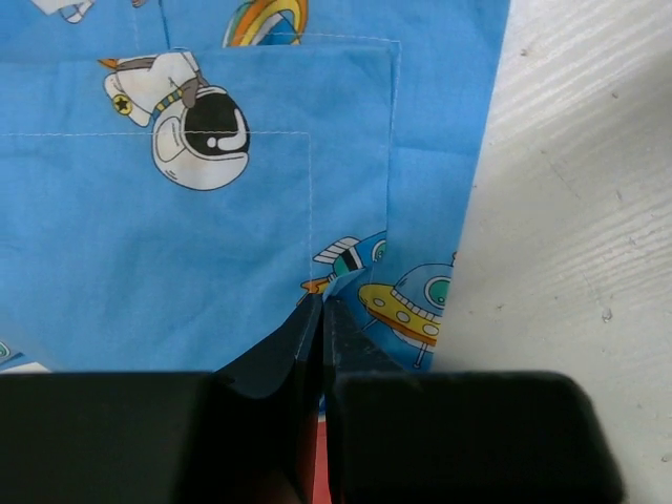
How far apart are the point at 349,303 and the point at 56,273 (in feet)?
0.34

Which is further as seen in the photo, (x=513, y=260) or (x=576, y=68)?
(x=513, y=260)

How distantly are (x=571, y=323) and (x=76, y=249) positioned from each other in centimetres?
17.1

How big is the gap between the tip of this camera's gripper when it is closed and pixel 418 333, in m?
0.04

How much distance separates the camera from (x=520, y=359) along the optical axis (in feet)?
0.48

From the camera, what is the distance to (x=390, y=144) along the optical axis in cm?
13.0

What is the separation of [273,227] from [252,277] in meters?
0.02

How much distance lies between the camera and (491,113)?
12.1 cm

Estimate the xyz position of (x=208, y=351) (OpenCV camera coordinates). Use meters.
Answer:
(-0.047, 0.034, 0.147)

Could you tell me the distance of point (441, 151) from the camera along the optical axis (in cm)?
12.8

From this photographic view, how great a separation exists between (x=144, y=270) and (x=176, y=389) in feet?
0.40

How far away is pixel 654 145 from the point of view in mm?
111

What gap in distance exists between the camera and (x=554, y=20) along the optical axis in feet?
0.36

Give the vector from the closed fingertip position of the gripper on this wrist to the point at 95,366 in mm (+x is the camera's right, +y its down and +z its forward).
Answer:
(-84, 24, 0)

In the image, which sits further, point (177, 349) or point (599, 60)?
point (177, 349)

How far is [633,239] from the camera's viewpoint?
12.1 centimetres

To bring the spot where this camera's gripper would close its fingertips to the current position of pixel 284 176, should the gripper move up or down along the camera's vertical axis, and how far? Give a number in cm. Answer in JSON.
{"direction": "up", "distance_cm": 4.3}

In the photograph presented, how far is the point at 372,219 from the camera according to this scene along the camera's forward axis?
135 millimetres

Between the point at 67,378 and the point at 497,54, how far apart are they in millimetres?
126

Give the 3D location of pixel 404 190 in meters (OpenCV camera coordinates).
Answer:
(0.021, -0.022, 0.134)

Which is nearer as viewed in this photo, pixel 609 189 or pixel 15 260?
pixel 609 189

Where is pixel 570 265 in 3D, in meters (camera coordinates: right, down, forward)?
(0.074, 0.002, 0.129)

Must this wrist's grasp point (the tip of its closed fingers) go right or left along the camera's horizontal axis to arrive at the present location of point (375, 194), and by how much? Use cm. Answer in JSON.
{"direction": "right", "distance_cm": 1.8}

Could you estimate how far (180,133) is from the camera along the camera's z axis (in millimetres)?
136
